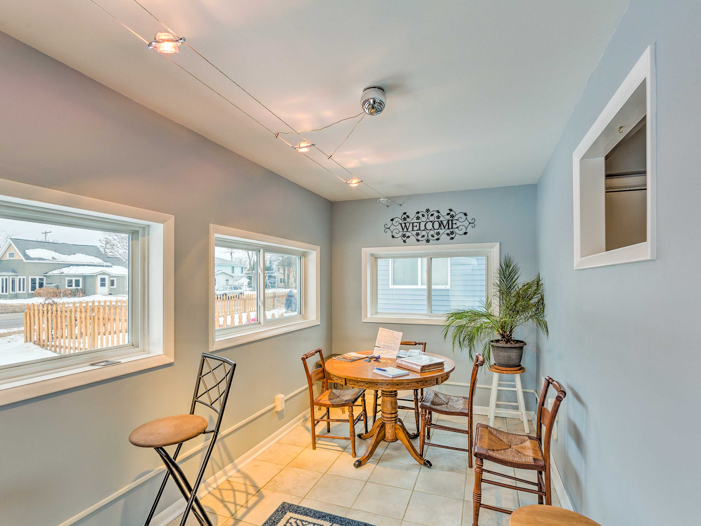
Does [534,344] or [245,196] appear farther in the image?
[534,344]

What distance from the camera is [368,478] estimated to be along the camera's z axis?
2.83 metres

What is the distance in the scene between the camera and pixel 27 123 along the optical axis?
1644 millimetres

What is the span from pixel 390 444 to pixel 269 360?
1352mm

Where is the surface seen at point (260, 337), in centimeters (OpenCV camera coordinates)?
(-81, 67, 329)

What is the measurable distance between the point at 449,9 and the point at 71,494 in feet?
9.05

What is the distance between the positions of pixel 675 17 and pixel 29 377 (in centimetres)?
282

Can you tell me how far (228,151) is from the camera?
294 cm

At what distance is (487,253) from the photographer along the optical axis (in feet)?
14.5

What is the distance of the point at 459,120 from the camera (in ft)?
8.15

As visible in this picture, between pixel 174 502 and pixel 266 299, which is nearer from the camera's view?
pixel 174 502

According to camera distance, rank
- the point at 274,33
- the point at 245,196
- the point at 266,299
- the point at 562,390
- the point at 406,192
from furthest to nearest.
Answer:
the point at 406,192 > the point at 266,299 > the point at 245,196 > the point at 562,390 > the point at 274,33

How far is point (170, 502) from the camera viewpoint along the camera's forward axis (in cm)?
234

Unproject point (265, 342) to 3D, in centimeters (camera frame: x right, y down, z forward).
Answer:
(-79, 73, 340)

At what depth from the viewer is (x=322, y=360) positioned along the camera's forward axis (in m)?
3.43

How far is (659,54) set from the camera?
1180 mm

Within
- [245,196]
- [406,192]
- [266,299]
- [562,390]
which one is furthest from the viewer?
[406,192]

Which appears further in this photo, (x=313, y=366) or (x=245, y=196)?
(x=313, y=366)

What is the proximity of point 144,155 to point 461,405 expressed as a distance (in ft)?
9.69

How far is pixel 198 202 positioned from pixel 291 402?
7.47 feet

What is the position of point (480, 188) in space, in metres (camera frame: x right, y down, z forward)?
(1.50, -0.86, 4.33)

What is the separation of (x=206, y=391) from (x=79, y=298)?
91 cm

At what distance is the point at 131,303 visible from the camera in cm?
232
